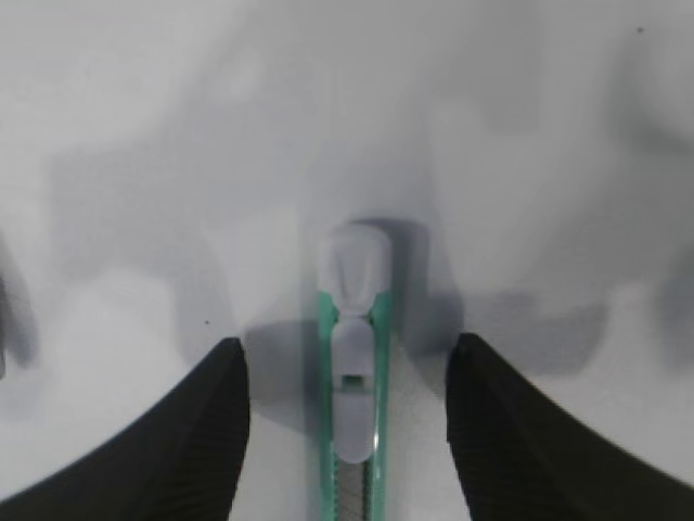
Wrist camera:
measured depth of the surface at 221,221: 11.6 cm
depth reading for the surface at 646,368: 12.2 cm
the surface at 675,104 distance from the surface at 127,141: 11.3 cm
depth at the surface at 127,141: 11.2 cm
